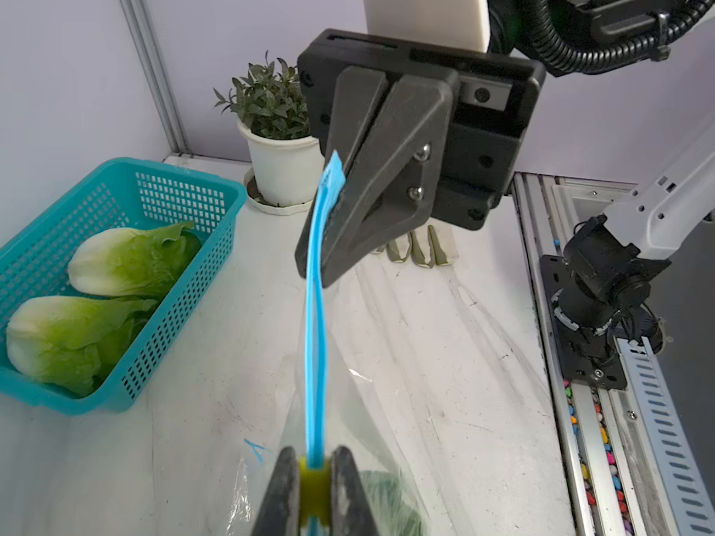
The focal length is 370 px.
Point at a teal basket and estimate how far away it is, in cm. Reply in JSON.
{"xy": [132, 194], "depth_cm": 64.3}
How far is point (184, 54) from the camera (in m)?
0.705
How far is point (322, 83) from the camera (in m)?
0.179
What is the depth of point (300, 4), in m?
0.612
